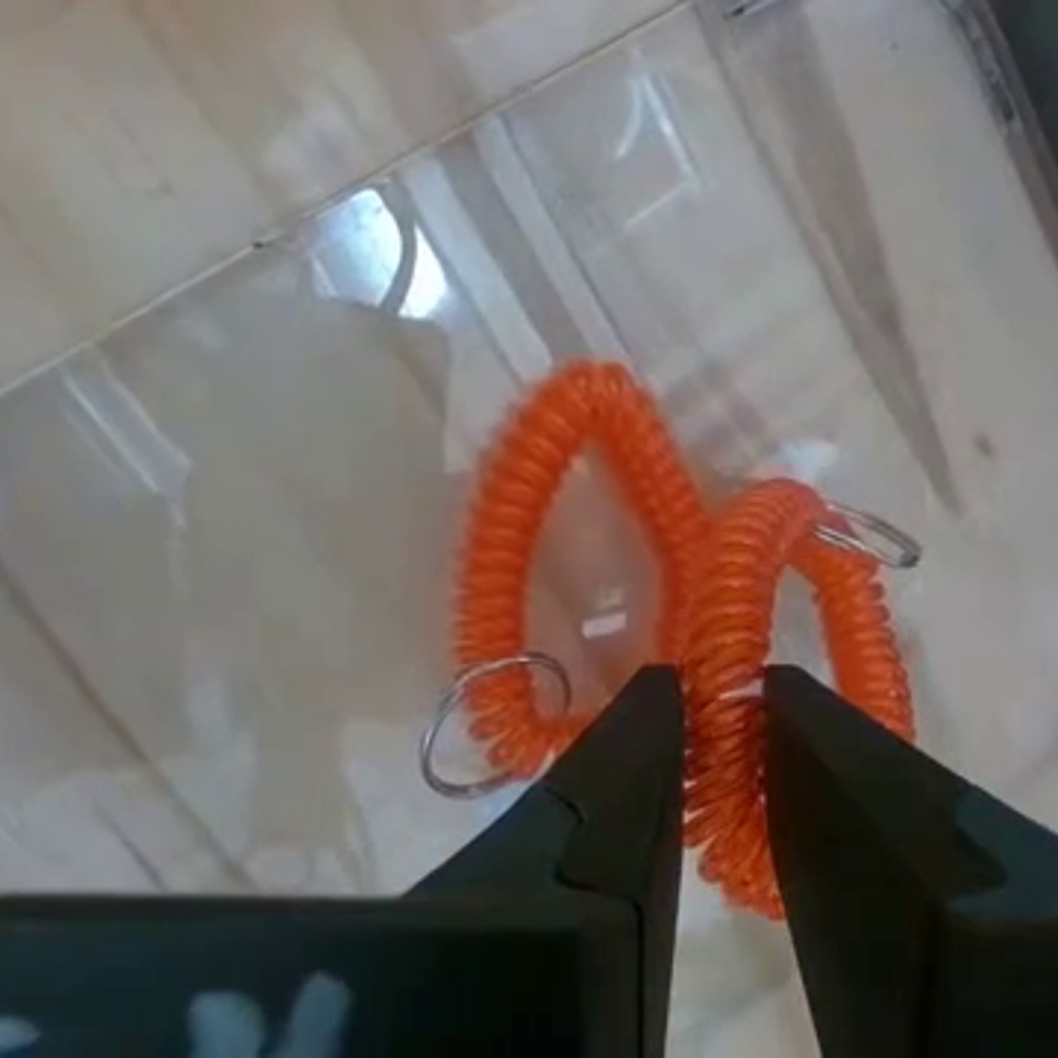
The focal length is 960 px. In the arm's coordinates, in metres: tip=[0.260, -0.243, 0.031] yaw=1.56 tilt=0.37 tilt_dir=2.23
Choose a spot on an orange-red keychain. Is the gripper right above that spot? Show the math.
Orange-red keychain: at (730, 624)
Where the gripper would land: (622, 615)
Error right in the picture ~ 0.001 m
Error up in the picture ~ 0.008 m
Picture right, in the arm's axes = (cos(yaw), sin(yaw)) = (cos(1.56), sin(1.56)) = (0.011, 1.000)
Picture up, in the arm's axes = (-sin(yaw), cos(yaw)) = (-1.000, 0.011)
Move = error right * picture right + error up * picture up = 0.001 * (0.011, 1.000) + 0.008 * (-1.000, 0.011) = (-0.008, 0.001) m
Target = tip + move = (0.260, -0.243) + (-0.008, 0.001) = (0.252, -0.242) m
Length of the move = sqrt((-0.008)**2 + 0.001**2) = 0.008 m
Lined up (within 0.02 m)? 0.008 < 0.02, so yes
